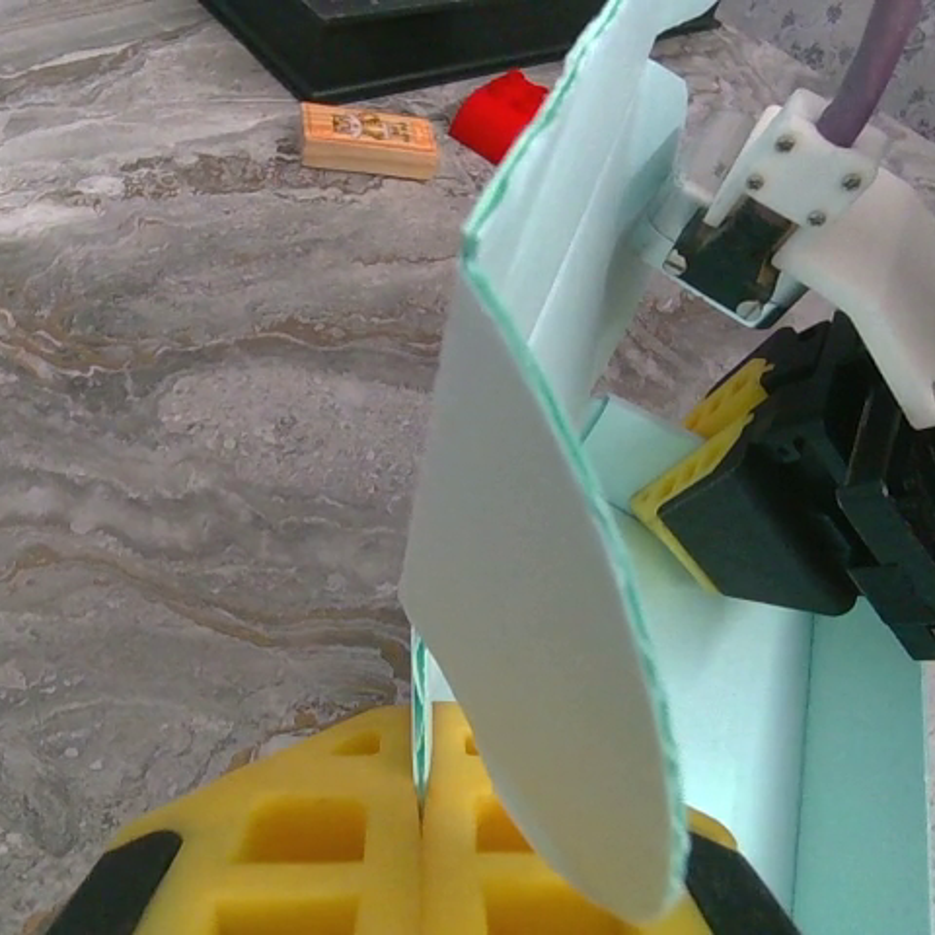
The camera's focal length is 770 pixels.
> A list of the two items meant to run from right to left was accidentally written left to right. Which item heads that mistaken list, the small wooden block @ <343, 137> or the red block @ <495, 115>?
the small wooden block
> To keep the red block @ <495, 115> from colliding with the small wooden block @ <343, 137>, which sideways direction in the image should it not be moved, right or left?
left
